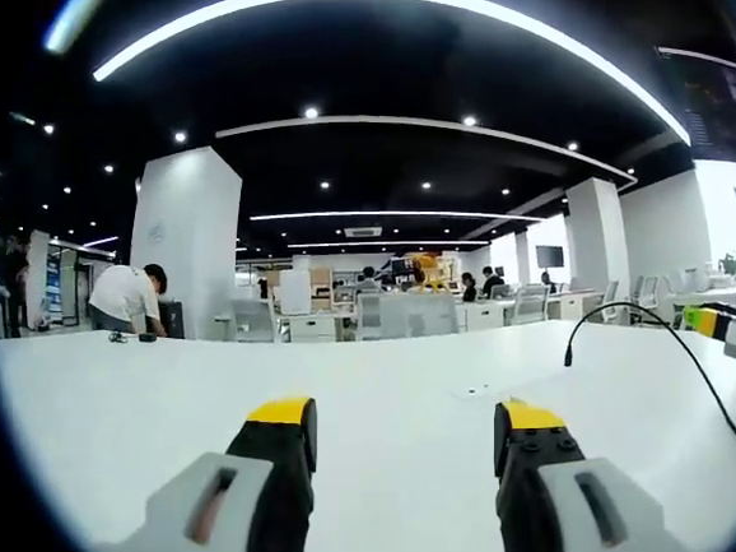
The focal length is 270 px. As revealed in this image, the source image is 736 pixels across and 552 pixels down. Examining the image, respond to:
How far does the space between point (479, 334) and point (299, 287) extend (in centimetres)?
172.5

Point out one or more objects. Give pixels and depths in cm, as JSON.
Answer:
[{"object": "white table", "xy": [354, 375], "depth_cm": 56.5}]

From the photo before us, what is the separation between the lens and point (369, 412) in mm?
368

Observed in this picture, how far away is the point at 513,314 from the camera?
2.377 metres

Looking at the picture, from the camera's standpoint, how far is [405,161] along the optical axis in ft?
11.795

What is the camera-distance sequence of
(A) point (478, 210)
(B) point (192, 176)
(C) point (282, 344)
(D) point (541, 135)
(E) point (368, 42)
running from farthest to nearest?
(A) point (478, 210), (D) point (541, 135), (B) point (192, 176), (E) point (368, 42), (C) point (282, 344)

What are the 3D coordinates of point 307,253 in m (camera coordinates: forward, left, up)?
(5.332, 1.225, 0.457)

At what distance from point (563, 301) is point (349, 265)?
3.977 meters

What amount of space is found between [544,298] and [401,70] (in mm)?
2722

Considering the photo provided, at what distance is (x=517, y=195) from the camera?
4.454 m

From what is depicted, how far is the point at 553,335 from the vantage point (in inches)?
28.55

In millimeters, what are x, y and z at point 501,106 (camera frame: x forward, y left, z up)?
(2269, -1412, 1890)

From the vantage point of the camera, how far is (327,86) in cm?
216.4

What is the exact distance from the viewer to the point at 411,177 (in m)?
4.092

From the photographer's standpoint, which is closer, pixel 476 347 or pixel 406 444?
pixel 406 444

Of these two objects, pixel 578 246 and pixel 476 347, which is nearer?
pixel 476 347

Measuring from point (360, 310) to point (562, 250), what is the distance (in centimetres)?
345.3

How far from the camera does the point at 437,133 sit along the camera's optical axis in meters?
2.892
